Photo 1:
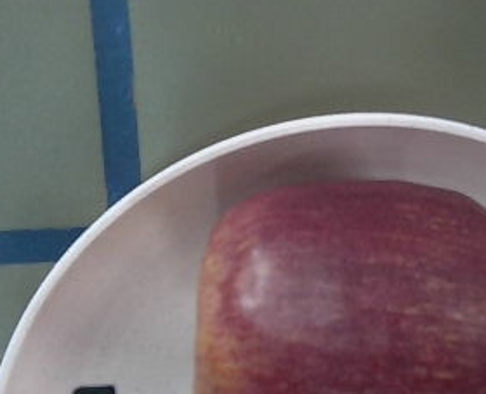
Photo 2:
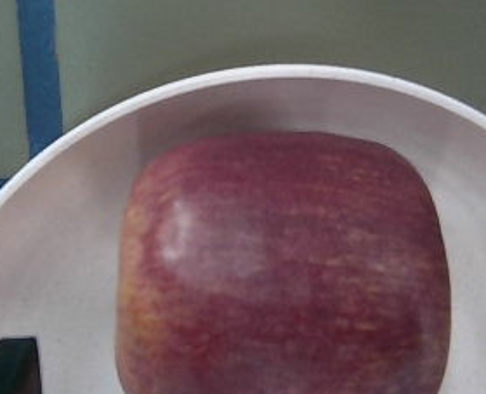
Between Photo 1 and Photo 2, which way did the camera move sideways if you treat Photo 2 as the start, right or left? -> left
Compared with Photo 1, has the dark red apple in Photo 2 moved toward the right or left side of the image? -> left
